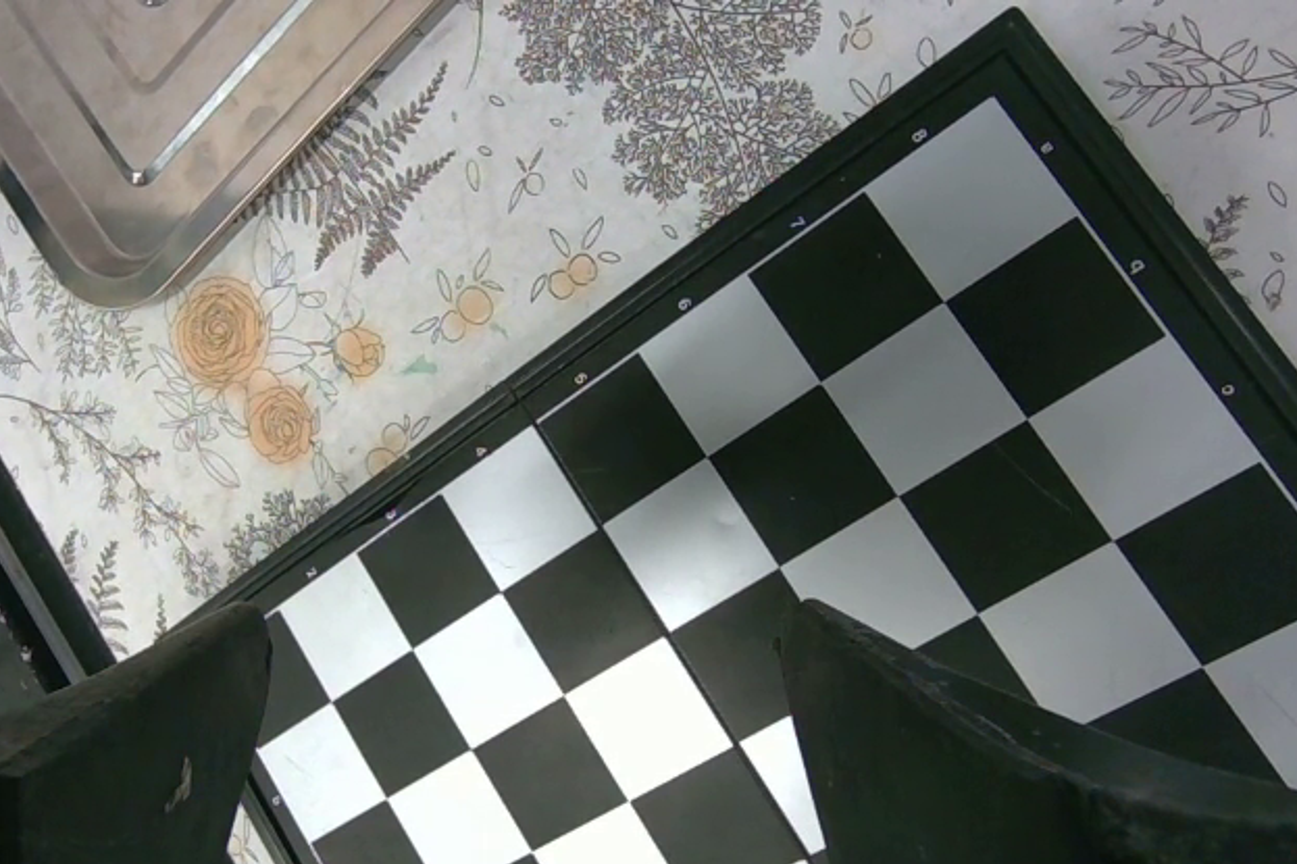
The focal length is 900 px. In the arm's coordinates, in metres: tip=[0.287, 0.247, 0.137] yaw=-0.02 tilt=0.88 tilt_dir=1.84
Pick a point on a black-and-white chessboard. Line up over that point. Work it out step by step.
Black-and-white chessboard: at (927, 421)
Spot straight below the gripper: (657, 558)
Error right in the picture ~ 0.070 m
Error up in the picture ~ 0.036 m
Picture right, in the arm's axes = (cos(yaw), sin(yaw)) = (cos(-0.02), sin(-0.02)) = (1.000, -0.020)
Picture up, in the arm's axes = (-sin(yaw), cos(yaw)) = (0.020, 1.000)
Move = error right * picture right + error up * picture up = 0.070 * (1.000, -0.020) + 0.036 * (0.020, 1.000) = (0.071, 0.035) m
New position = tip + move = (0.287, 0.247) + (0.071, 0.035) = (0.358, 0.282) m
Length of the move = sqrt(0.071**2 + 0.035**2) = 0.079 m
Lined up already (within 0.02 m)? 0.079 >= 0.02, so no
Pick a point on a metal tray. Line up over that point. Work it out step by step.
Metal tray: at (136, 105)
Spot straight below the gripper: (657, 558)
Error right in the picture ~ -0.194 m
Error up in the picture ~ 0.158 m
Picture right, in the arm's axes = (cos(yaw), sin(yaw)) = (cos(-0.02), sin(-0.02)) = (1.000, -0.020)
Picture up, in the arm's axes = (-sin(yaw), cos(yaw)) = (0.020, 1.000)
Move = error right * picture right + error up * picture up = -0.194 * (1.000, -0.020) + 0.158 * (0.020, 1.000) = (-0.191, 0.162) m
New position = tip + move = (0.287, 0.247) + (-0.191, 0.162) = (0.096, 0.409) m
Length of the move = sqrt((-0.191)**2 + 0.162**2) = 0.250 m
Lined up already (within 0.02 m)? 0.250 >= 0.02, so no
